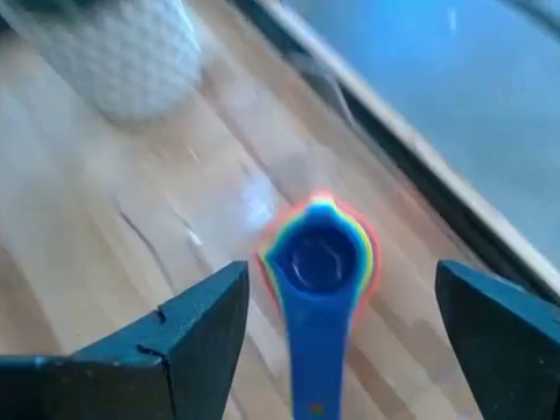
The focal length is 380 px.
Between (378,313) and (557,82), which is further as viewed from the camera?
(557,82)

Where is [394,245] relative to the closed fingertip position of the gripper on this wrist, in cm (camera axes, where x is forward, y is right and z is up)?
(20.5, 7.8, -1.1)

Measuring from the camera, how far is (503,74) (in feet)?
3.164

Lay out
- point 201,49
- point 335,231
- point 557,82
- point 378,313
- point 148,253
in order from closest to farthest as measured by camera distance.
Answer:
point 335,231 < point 378,313 < point 148,253 < point 201,49 < point 557,82

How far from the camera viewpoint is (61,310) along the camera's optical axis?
1.068 feet

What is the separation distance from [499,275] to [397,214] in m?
0.097

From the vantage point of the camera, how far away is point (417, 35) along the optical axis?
0.968 metres

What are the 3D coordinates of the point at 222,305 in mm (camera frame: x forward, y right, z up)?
(81, -12, -20)

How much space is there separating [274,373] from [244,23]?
0.349 m

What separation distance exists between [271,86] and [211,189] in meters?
0.121

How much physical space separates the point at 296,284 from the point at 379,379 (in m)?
0.113

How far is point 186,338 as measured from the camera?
64 millimetres

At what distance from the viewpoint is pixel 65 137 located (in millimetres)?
383

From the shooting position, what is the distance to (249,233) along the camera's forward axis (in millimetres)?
331

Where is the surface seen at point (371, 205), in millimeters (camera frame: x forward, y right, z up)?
(326, 81, 4)

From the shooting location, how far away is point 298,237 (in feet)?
0.815

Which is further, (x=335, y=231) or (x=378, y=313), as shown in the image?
(x=378, y=313)

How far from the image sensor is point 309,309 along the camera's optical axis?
0.766 ft

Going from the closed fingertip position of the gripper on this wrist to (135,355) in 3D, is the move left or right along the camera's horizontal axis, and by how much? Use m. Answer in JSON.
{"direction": "left", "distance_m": 0.041}

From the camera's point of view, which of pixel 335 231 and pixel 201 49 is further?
pixel 201 49

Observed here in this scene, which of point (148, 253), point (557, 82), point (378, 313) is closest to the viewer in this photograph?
point (378, 313)

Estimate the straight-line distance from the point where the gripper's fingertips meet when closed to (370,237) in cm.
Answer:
21.6

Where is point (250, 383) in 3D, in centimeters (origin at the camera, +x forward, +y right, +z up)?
(29.1, -2.2, -13.3)

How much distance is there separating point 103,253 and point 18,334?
89 millimetres

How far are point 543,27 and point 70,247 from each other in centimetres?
128.4

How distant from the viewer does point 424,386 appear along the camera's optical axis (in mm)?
275

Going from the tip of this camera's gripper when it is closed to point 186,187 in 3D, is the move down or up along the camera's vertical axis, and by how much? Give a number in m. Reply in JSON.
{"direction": "up", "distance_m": 0.040}
